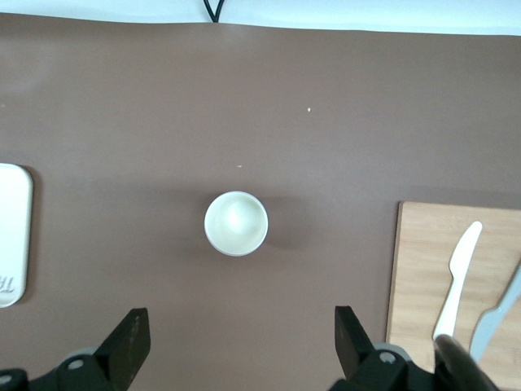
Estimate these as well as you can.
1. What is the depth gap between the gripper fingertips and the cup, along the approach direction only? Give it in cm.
29.0 centimeters
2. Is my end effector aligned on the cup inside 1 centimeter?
no
